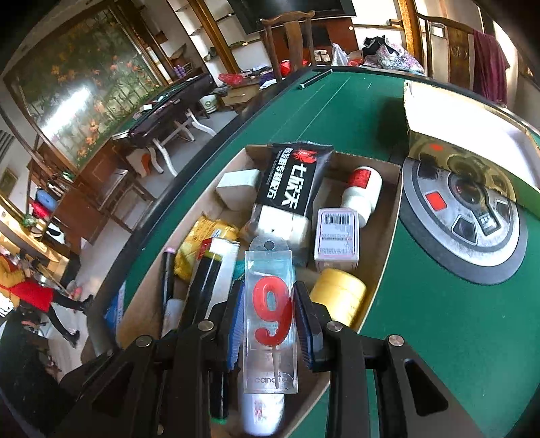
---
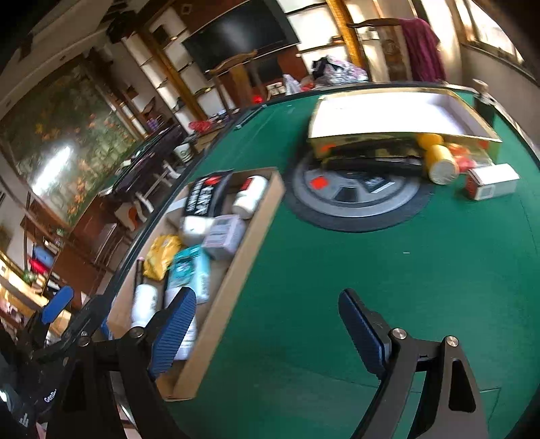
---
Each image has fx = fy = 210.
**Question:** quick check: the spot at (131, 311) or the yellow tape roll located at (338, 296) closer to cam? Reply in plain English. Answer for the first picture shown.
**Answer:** It looks like the yellow tape roll located at (338, 296) is nearer.

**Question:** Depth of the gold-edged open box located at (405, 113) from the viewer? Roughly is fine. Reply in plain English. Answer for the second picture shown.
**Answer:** 299 mm from the camera.

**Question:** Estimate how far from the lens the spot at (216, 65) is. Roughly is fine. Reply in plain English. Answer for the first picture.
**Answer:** 2118 mm or so.

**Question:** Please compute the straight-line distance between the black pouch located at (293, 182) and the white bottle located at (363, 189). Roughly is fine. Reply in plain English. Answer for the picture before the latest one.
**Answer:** Approximately 63 mm.

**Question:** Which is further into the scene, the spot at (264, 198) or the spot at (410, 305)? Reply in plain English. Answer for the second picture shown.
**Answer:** My answer is the spot at (264, 198).

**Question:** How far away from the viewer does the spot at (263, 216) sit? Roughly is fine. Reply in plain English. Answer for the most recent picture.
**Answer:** Around 255 mm.

